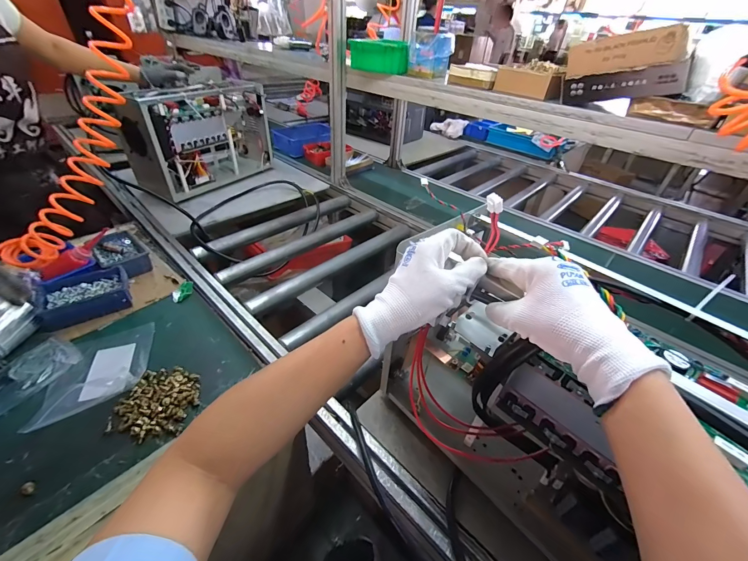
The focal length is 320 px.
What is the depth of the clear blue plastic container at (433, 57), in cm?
90.9
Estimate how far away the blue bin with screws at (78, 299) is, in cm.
64.4
